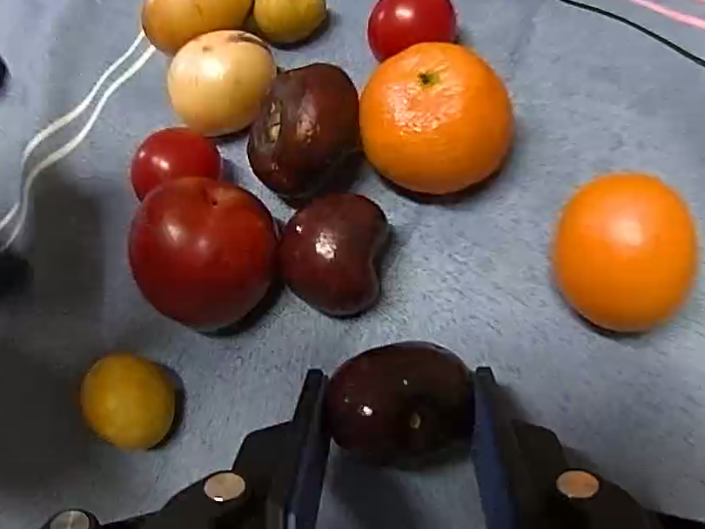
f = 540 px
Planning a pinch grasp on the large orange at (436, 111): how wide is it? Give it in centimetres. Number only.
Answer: 4.2
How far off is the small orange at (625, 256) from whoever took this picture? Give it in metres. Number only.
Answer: 0.113
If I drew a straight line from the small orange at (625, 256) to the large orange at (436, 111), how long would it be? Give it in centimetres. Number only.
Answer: 6.1
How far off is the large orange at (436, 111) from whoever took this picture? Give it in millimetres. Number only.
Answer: 138
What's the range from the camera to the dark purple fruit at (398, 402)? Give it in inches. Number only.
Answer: 4.2
